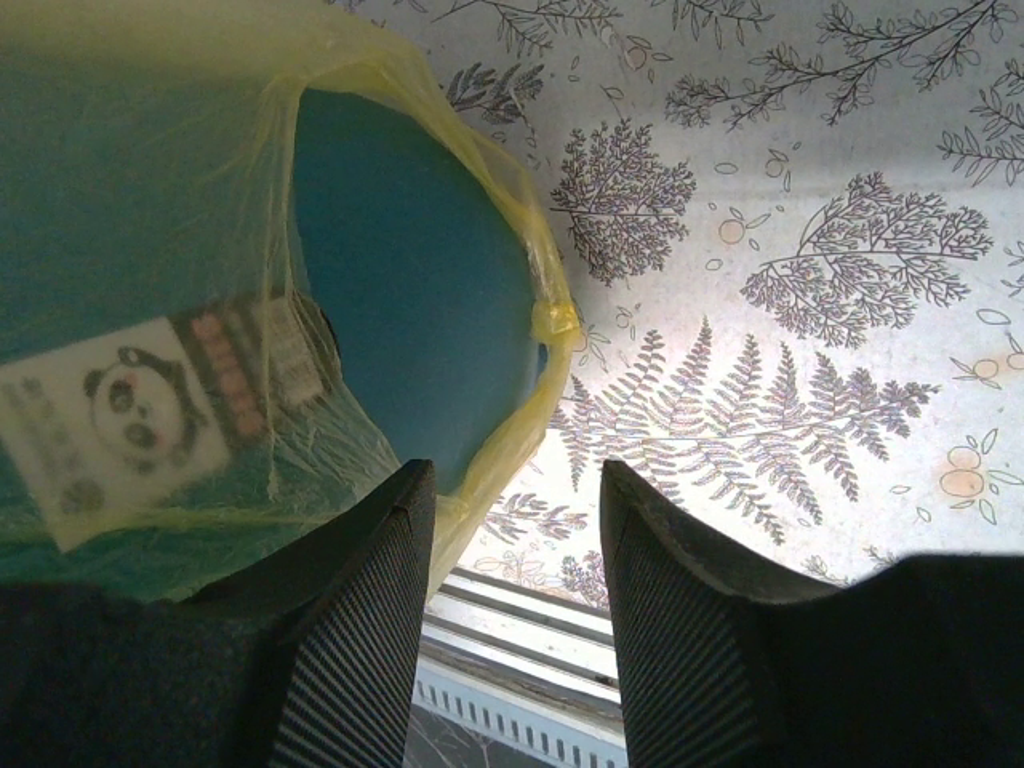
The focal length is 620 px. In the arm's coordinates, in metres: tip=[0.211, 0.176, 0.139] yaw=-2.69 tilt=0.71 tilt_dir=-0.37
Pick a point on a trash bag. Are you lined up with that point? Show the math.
Trash bag: pixel (186, 431)
Going straight down, the gripper lands at: (679, 331)
Error right in the picture ~ -0.035 m
Error up in the picture ~ 0.026 m (as if seen from straight overhead; perspective puts the point's pixel below the landing spot)
Picture right, in the arm's axes = (cos(yaw), sin(yaw)) = (cos(-2.69), sin(-2.69)) = (-0.900, -0.436)
Picture up, in the arm's axes = (-sin(yaw), cos(yaw)) = (0.436, -0.900)
Move = error right * picture right + error up * picture up = -0.035 * (-0.900, -0.436) + 0.026 * (0.436, -0.900) = (0.043, -0.008) m
Goal = tip + move = (0.211, 0.176) + (0.043, -0.008) = (0.254, 0.168) m
Length of the move = sqrt(0.043**2 + (-0.008)**2) = 0.044 m
Lined up (within 0.02 m)? 0.044 >= 0.02, so no
